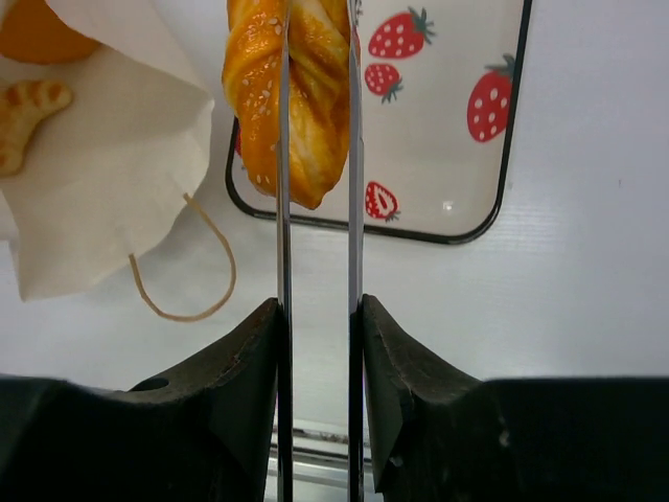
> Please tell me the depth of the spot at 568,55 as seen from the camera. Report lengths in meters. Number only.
0.369
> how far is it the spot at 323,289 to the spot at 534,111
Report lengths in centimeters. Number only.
25.5
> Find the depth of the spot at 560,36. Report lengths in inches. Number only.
14.6
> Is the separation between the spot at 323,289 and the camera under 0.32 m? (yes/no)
No.
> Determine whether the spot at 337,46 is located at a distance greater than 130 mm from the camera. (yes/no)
Yes.
